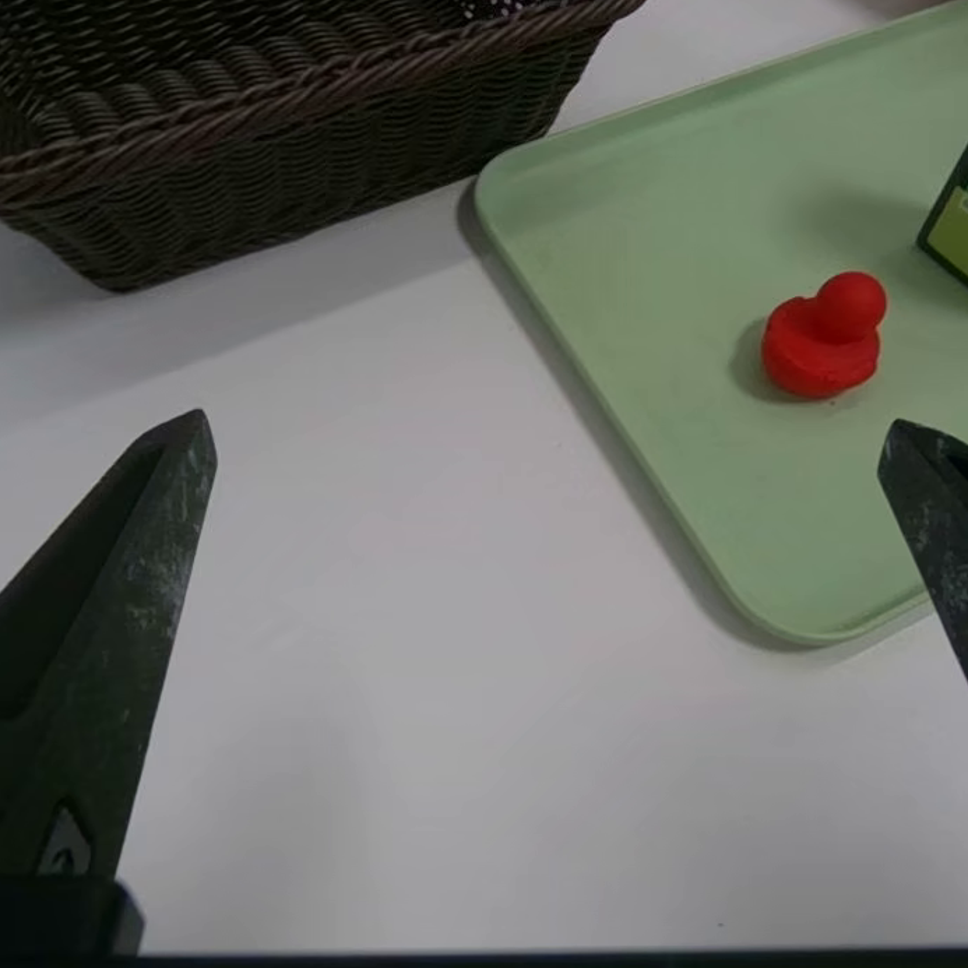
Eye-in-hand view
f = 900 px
Q: Hooking the green tray @ (678, 215) and towing it rightward across the picture would take it which way, away from the centre or toward the centre?
A: away from the centre
Q: If the camera turned toward the red toy duck and badly overshot, from which edge of the view would the red toy duck leave, left or right?
A: left
Q: Which side should I shove the red toy duck from, left or right, so it slides out of the frame across the closer side edge?
A: left
